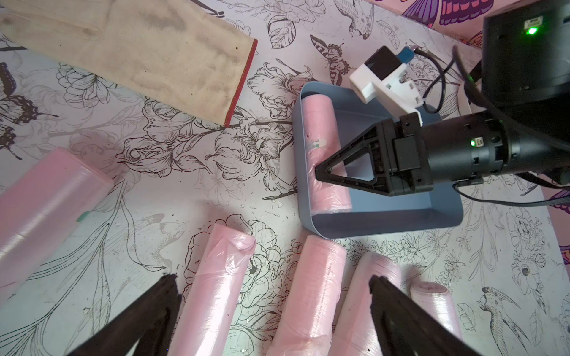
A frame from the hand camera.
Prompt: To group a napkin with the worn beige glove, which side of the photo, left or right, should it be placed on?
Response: Left

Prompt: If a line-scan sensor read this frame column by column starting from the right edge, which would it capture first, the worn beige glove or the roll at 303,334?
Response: The roll

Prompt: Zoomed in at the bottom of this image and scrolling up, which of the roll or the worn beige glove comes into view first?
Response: The roll

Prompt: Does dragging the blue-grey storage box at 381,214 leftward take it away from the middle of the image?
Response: No

